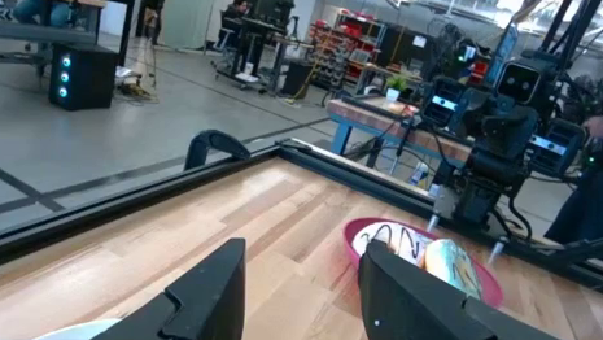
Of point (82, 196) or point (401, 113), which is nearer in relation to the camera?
point (401, 113)

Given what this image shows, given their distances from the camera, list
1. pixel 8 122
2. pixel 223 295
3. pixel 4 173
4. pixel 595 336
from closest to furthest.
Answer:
pixel 223 295
pixel 595 336
pixel 4 173
pixel 8 122

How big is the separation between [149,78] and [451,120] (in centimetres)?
498.6

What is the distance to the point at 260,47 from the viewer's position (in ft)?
18.568

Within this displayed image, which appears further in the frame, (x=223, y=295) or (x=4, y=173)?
(x=4, y=173)

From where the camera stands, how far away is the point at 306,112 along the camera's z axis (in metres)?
5.570

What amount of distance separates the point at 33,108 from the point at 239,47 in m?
2.832

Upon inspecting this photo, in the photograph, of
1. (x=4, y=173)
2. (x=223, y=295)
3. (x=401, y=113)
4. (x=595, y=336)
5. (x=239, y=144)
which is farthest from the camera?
(x=4, y=173)

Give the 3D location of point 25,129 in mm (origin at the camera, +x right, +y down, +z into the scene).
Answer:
(-2049, -305, 2973)

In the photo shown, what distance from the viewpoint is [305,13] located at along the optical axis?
18.909 feet

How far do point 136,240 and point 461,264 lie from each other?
1.169ft

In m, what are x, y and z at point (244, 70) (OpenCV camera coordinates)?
(-0.797, -1.362, 5.822)

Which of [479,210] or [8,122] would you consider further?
[8,122]

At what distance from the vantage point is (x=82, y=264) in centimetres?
36.2

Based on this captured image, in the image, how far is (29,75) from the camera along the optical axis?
4.237 metres

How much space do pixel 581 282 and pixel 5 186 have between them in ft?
8.445

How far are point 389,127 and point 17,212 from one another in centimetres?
187.0

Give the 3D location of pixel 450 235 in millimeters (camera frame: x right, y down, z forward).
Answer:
(250, 111, 722)

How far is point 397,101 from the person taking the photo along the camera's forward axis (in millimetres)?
2391

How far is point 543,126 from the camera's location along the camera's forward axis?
0.535 m

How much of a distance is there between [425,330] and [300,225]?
0.512 meters

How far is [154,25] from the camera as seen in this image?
5.205 meters

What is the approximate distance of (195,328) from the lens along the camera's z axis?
59 mm
